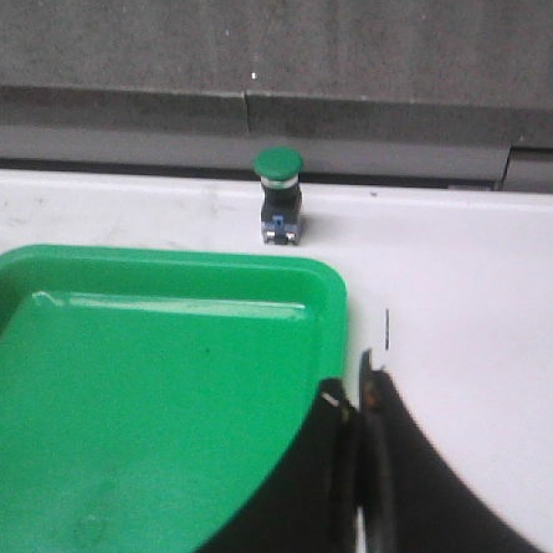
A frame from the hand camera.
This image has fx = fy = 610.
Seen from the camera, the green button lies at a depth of 0.461 m.
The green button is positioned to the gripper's left.
